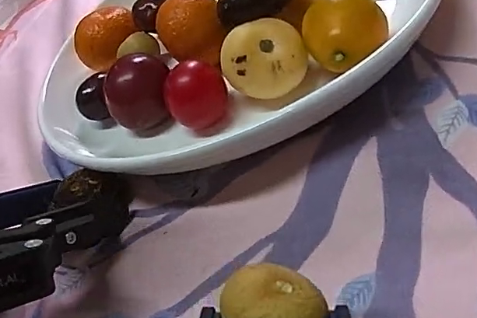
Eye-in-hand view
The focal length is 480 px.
A vertical partition drawn in the image halfway between the orange-yellow tomato at column 342, row 28 and the red tomato at column 195, row 91 splits the picture in two. Which part holds the orange-yellow tomato at column 342, row 28: right or left? Right.
Starting above the red tomato at column 195, row 91, does the gripper need to move right in the image to reach the orange-yellow tomato at column 342, row 28? Yes.
For a time-of-flight sensor at the lens, would the yellow-green round fruit at column 273, row 312 or the red tomato at column 195, row 91 return its echo later? Answer the red tomato at column 195, row 91 or the yellow-green round fruit at column 273, row 312. The red tomato.
If the orange-yellow tomato at column 342, row 28 were picked up and set down right beside the yellow-green round fruit at column 273, row 312, would it have moved mostly away from the camera or toward the camera? Toward the camera.
